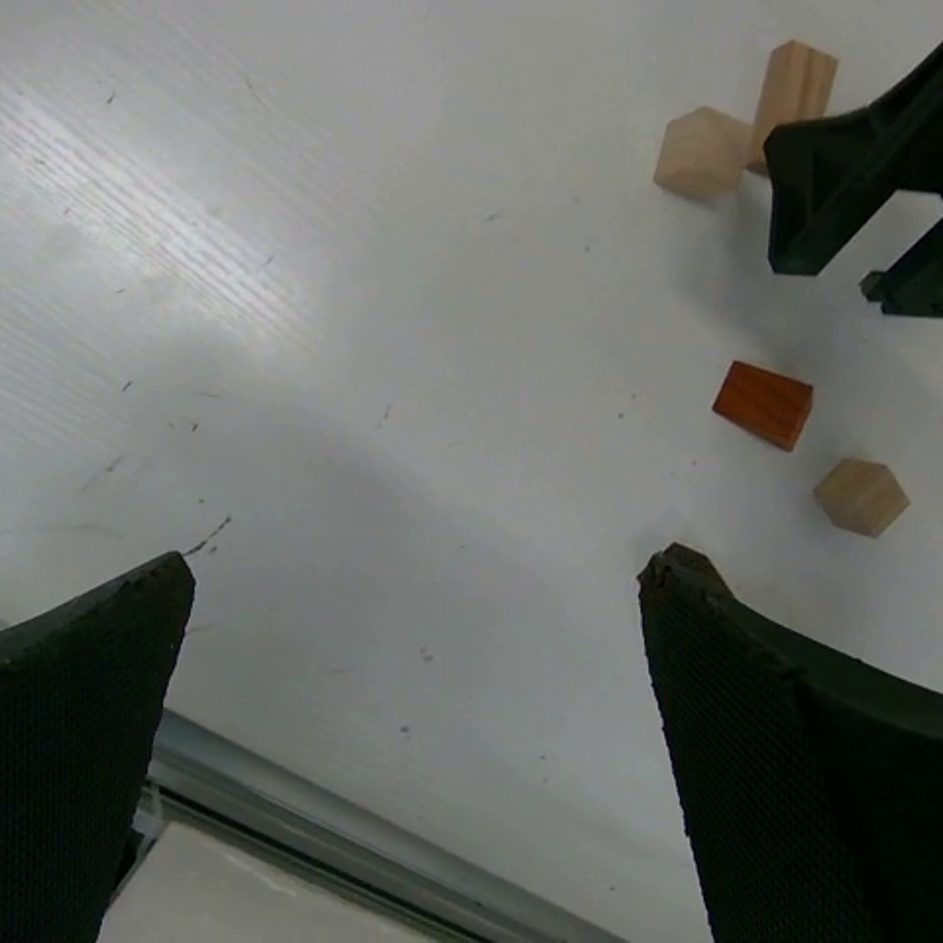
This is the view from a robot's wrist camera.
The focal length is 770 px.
Plotting raw top-origin pixel (x, y) centers on a standard y-up chart, which point sits nearer the chart's bottom, the tan cube at (706, 142) or the brown block at (771, 403)?
A. the tan cube
B. the brown block
=> A. the tan cube
If you cut the picture in two and binned the half with the brown block at (771, 403), which half, left or right, did you bin?
A. right
B. left
=> A. right
I want a half-size crop that excludes the tan cube at (706, 142). Which half do I discard, right or left?
A. left
B. right
=> B. right
Scanning this photo from bottom to top, which do you reach first, the tan cube at (706, 142) or the brown block at (771, 403)?
A. the brown block
B. the tan cube
=> A. the brown block
